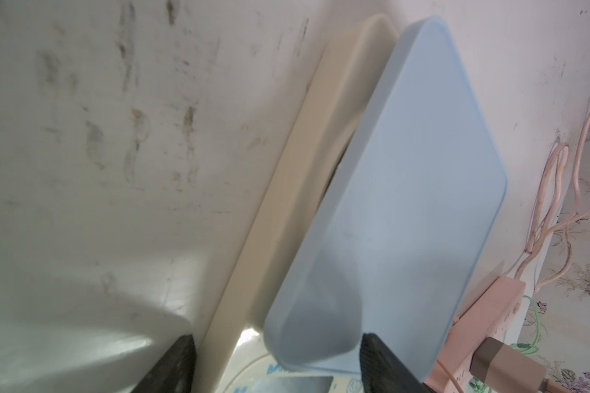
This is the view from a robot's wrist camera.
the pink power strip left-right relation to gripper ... Right
